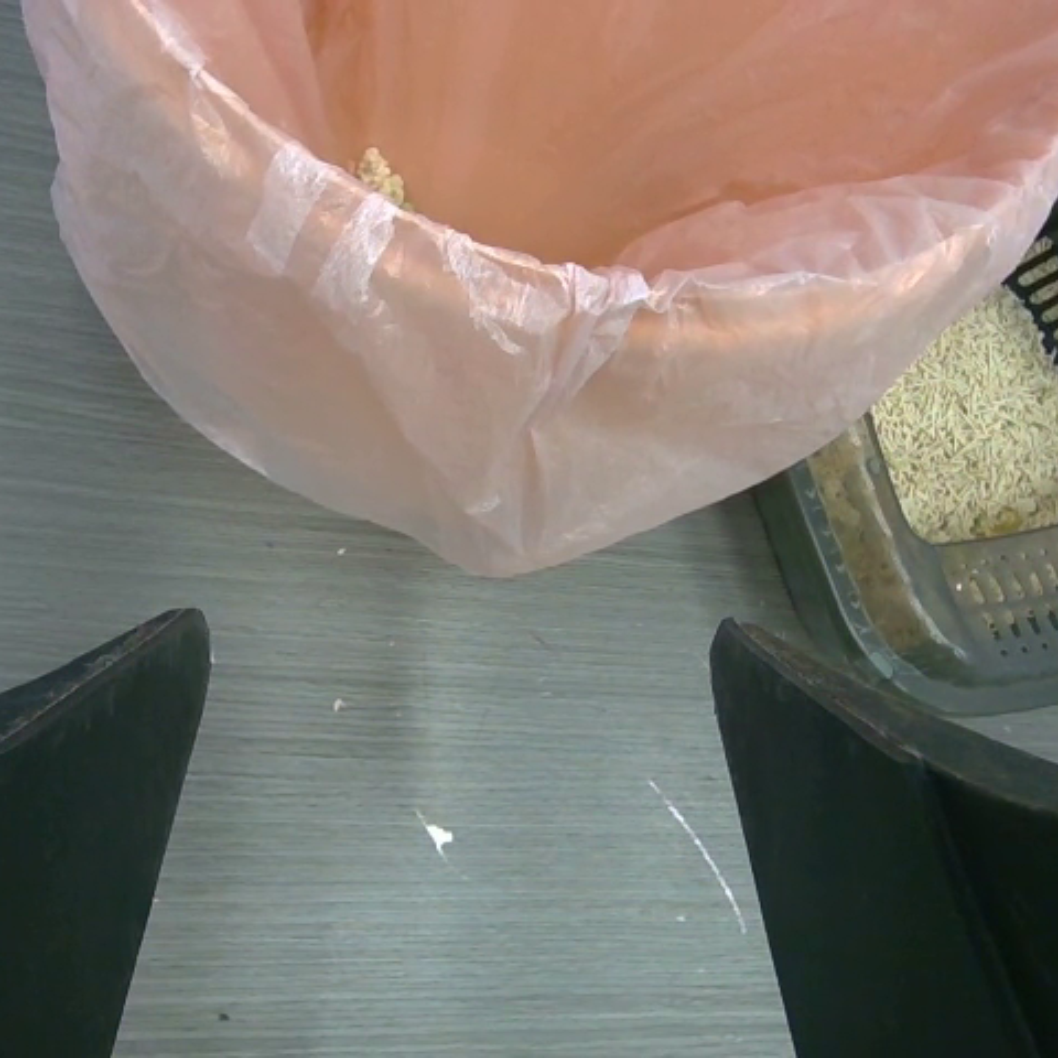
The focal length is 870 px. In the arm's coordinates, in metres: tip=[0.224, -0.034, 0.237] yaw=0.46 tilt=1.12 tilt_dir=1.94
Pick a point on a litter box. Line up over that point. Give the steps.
Litter box: pixel (1034, 618)
Spot straight below the gripper: (355, 690)
Offset right in the picture ≈ 0.266 m
Offset up in the picture ≈ 0.030 m
Picture right, in the arm's axes = (cos(yaw), sin(yaw)) = (cos(0.46), sin(0.46)) = (0.896, 0.444)
Picture up, in the arm's axes = (-sin(yaw), cos(yaw)) = (-0.444, 0.896)
Move = offset right × picture right + offset up × picture up = 0.266 × (0.896, 0.444) + 0.030 × (-0.444, 0.896) = (0.225, 0.145) m
New position = tip + move = (0.224, -0.034) + (0.225, 0.145) = (0.449, 0.111) m
Distance to move = √(0.225² + 0.145²) = 0.268 m
Lined up already (within 0.02 m)? 0.268 ≥ 0.02, so no
